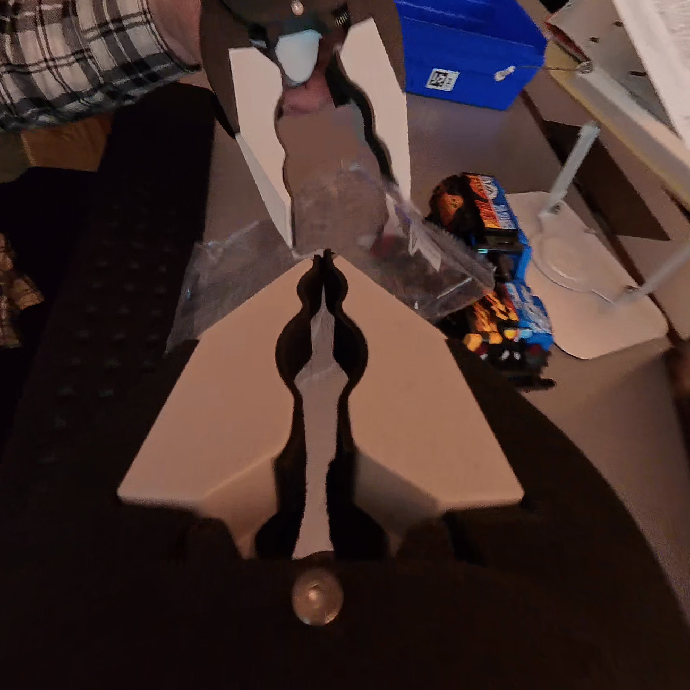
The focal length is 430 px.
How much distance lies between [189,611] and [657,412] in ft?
1.620

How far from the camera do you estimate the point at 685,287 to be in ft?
1.801

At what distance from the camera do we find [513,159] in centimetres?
59.9

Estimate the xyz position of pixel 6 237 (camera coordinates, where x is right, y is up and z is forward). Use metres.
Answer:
(-0.357, 0.115, 0.421)

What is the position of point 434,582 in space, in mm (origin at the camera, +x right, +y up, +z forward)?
(10, -27, 55)

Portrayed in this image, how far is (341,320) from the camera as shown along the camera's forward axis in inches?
4.03

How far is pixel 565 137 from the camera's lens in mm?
675

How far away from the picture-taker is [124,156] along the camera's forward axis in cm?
37.9

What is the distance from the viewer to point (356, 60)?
0.689 ft

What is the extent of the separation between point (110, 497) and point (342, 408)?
4.0cm

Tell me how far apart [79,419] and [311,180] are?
0.331m

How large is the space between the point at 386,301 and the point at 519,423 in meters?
0.043

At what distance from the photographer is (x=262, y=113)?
0.207 meters

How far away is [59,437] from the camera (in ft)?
0.853

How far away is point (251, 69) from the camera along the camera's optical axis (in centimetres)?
20.1

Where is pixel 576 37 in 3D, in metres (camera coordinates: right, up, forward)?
(0.211, 0.284, 0.375)
